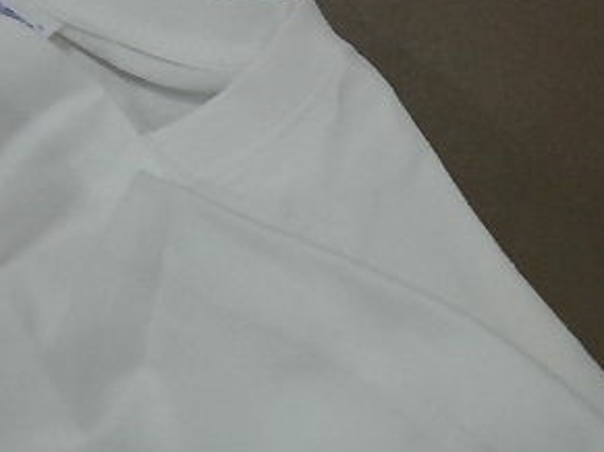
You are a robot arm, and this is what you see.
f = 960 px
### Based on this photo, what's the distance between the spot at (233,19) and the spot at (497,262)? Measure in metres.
0.118 metres.

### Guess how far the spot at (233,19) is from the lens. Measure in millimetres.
292 millimetres.

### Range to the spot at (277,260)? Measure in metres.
0.231 metres.

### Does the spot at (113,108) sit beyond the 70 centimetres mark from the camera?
No.

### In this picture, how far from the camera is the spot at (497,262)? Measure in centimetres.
22.5 centimetres.

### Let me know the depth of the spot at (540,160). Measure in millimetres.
266 millimetres.

